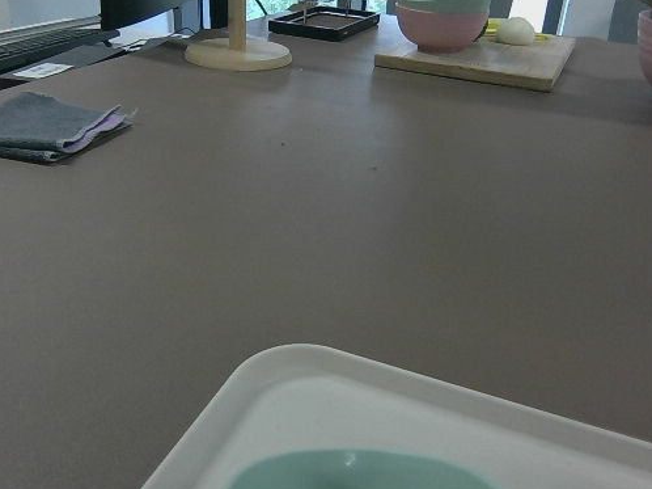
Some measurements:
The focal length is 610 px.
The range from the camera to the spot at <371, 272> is 374 mm.
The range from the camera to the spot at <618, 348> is 323 mm.
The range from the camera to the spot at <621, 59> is 966 mm.
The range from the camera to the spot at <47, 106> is 581 mm.
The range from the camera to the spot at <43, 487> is 229 mm.
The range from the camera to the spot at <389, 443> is 253 mm.
